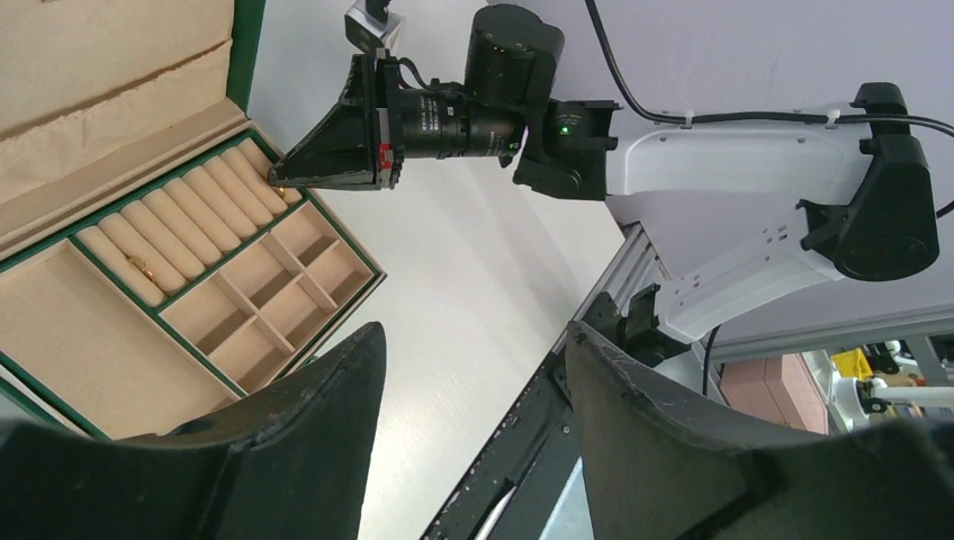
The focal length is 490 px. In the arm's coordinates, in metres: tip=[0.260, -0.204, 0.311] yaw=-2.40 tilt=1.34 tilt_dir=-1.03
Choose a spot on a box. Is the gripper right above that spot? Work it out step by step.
Box: at (187, 275)
Going straight down, the gripper lands at: (235, 406)
Error right in the image ≈ -0.049 m
Error up in the image ≈ 0.081 m
Image right, in the arm's axes = (cos(yaw), sin(yaw)) = (cos(-2.40), sin(-2.40)) = (-0.737, -0.675)
Image up, in the arm's axes = (-sin(yaw), cos(yaw)) = (0.675, -0.737)
Move = error right × image right + error up × image up = -0.049 × (-0.737, -0.675) + 0.081 × (0.675, -0.737) = (0.091, -0.027) m
Goal = tip + move = (0.260, -0.204) + (0.091, -0.027) = (0.351, -0.231) m
Length of the move = √(0.091² + (-0.027)²) = 0.095 m
Lined up (within 0.02 m)? 0.095 ≥ 0.02, so no
